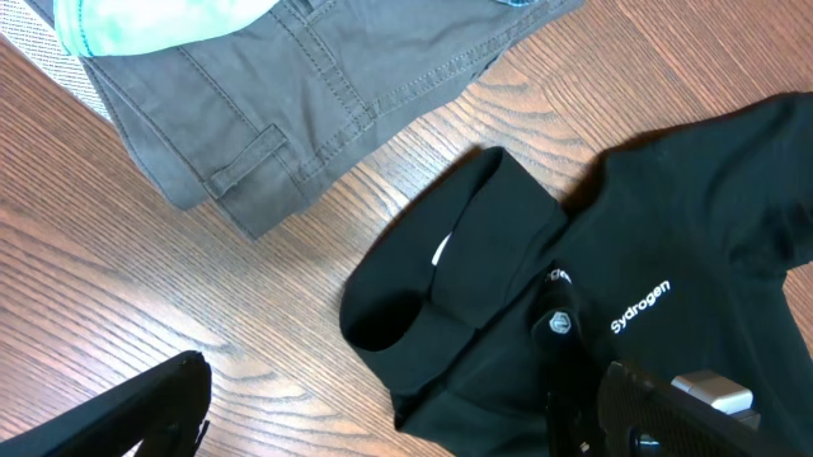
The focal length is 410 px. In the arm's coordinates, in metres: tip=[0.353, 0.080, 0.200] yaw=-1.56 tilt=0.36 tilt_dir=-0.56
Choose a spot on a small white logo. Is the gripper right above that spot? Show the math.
Small white logo: pixel (560, 321)
Where the gripper would land: (350, 232)
Offset right in the picture: about 0.144 m
Offset up in the picture: about -0.061 m
Picture right, in the arm's axes = (cos(yaw), sin(yaw)) = (cos(-1.56), sin(-1.56)) = (0.011, -1.000)
Picture up, in the arm's axes = (-sin(yaw), cos(yaw)) = (1.000, 0.011)
Move = offset right * picture right + offset up * picture up = 0.144 * (0.011, -1.000) + (-0.061) * (1.000, 0.011) = (-0.059, -0.145) m
Target = tip + move = (0.353, 0.080) + (-0.059, -0.145) = (0.294, -0.065) m
Length of the move = sqrt((-0.059)^2 + (-0.145)^2) = 0.157 m
Lined up (within 0.02 m)? 0.157 >= 0.02, so no
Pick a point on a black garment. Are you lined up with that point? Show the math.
Black garment: pixel (678, 251)
Where the gripper would land: (350, 232)
Offset right in the picture: about 0.272 m
Offset up in the picture: about -0.021 m
Picture right, in the arm's axes = (cos(yaw), sin(yaw)) = (cos(-1.56), sin(-1.56)) = (0.011, -1.000)
Picture up, in the arm's axes = (-sin(yaw), cos(yaw)) = (1.000, 0.011)
Move = offset right * picture right + offset up * picture up = 0.272 * (0.011, -1.000) + (-0.021) * (1.000, 0.011) = (-0.018, -0.272) m
Target = tip + move = (0.353, 0.080) + (-0.018, -0.272) = (0.335, -0.192) m
Length of the move = sqrt((-0.018)^2 + (-0.272)^2) = 0.273 m
Lined up (within 0.02 m)? 0.273 >= 0.02, so no
